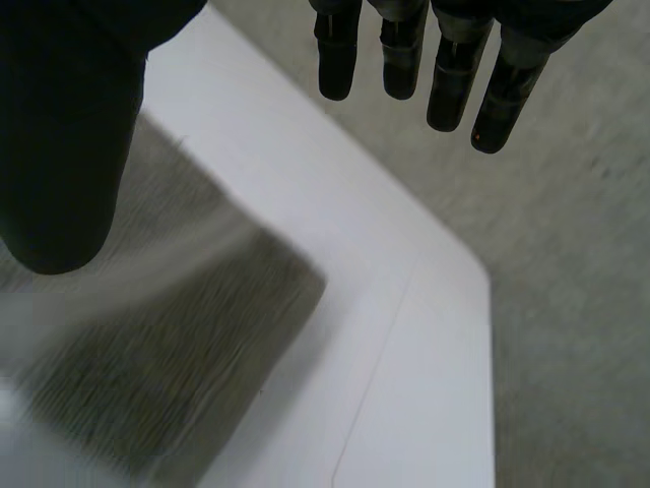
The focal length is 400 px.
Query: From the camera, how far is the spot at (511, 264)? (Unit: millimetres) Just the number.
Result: 633
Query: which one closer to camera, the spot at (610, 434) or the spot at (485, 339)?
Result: spot at (485, 339)
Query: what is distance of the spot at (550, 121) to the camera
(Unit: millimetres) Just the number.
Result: 542
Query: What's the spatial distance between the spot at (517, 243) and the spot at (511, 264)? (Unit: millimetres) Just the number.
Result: 38
